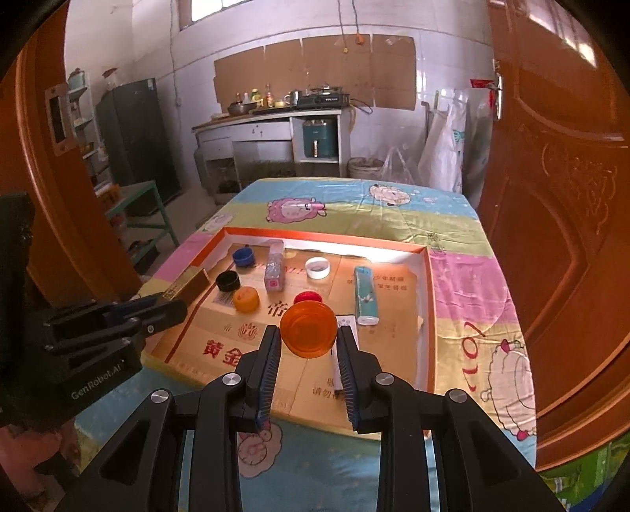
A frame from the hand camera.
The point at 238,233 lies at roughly 36.0 cm from the camera.
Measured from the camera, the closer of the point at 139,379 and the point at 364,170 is the point at 139,379.
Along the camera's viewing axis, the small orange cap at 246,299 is 26.1 cm out.
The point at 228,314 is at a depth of 26.2 cm.
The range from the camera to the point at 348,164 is 171.1 cm.
